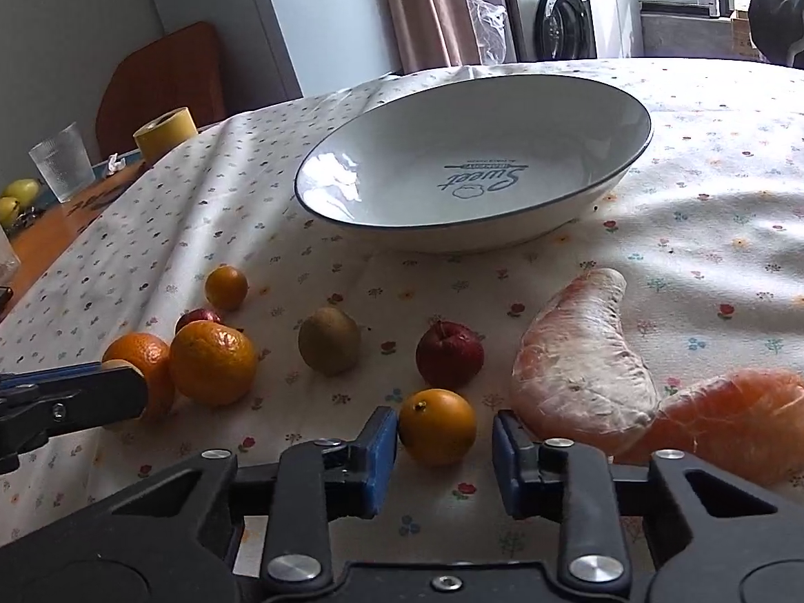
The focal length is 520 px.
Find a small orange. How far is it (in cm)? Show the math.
Position in the image: (436, 426)
Edge pixels: (437, 389), (437, 467)
Size in the image = 467 - 389 = 78 px
True size ≈ 2.6 cm
Distance = focal length * true size / size in the image = 520 * 2.6 / 78 = 17.3 cm
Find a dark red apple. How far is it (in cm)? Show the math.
Position in the image: (450, 354)
Edge pixels: (417, 348), (483, 364)
Size in the image = sqrt((483 - 417)^2 + (364 - 348)^2) = 68 px
True size ≈ 2.6 cm
Distance = focal length * true size / size in the image = 520 * 2.6 / 68 = 19.9 cm
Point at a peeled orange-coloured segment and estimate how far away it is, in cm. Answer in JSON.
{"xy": [734, 421], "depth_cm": 13.3}
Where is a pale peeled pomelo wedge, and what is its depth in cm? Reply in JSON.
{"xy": [579, 373], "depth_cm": 15.3}
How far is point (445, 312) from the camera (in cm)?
23.0
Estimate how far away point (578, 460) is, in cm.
9.1
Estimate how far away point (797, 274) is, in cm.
19.5
